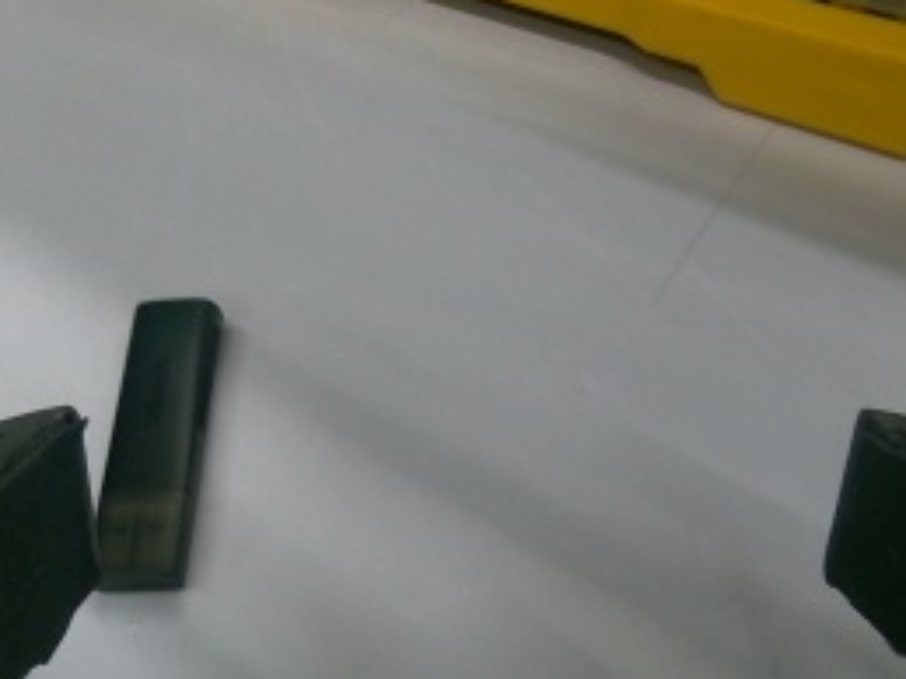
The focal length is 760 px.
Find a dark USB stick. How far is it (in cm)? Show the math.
Position in the image: (148, 491)
Edge pixels: (115, 439), (201, 451)
Apparent span = √((201 − 115)² + (451 − 439)²) = 87 px
True span ≈ 1.6 cm
Distance from the camera = focal length × true span / apparent span = 760 × 1.6 / 87 = 14.0 cm
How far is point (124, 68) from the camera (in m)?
0.227
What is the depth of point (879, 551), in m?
0.083
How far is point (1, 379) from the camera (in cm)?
16.2
